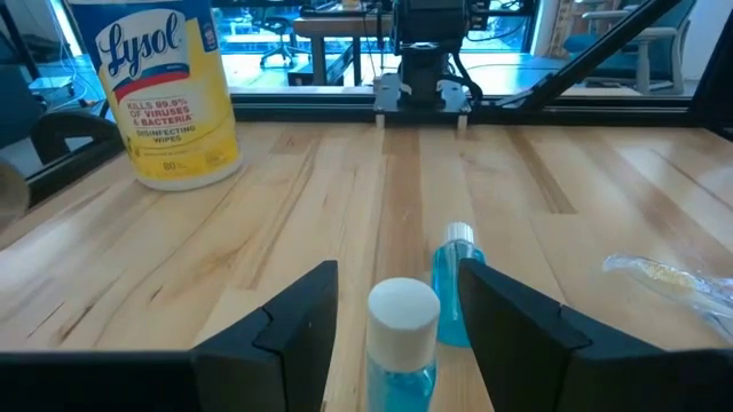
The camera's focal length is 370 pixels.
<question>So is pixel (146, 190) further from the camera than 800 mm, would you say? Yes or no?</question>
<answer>no</answer>
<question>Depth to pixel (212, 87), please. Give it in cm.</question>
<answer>It's roughly 32.9 cm from the lens.</answer>
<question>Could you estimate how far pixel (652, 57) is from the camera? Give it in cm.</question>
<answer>About 183.4 cm.</answer>
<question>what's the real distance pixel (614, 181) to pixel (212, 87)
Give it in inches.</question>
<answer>15.3 in or so.</answer>
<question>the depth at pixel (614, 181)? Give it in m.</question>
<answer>It's 0.358 m away.</answer>
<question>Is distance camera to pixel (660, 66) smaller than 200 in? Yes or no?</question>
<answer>yes</answer>
